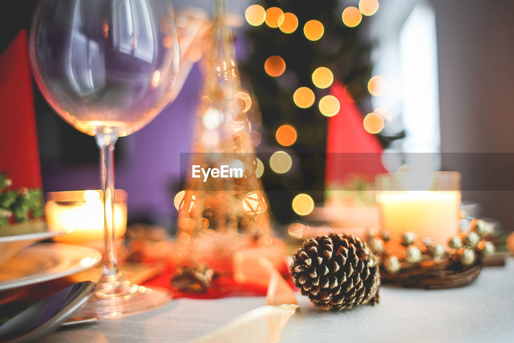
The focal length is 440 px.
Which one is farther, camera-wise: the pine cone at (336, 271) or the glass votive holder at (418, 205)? glass votive holder
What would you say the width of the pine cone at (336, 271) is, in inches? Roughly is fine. 2
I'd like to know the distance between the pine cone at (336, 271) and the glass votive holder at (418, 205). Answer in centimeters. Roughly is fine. 13
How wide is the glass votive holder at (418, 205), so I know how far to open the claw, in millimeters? 68
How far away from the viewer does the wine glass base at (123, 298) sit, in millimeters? 296
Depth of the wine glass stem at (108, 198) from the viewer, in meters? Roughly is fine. 0.32
